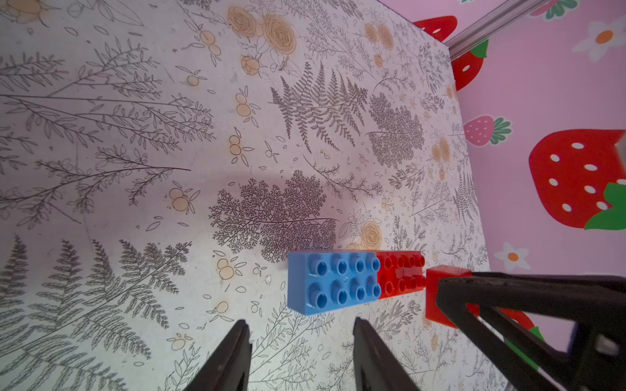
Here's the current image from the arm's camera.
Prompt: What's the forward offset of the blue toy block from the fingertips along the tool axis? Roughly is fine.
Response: About 36 mm.

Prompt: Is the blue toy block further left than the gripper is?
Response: No.

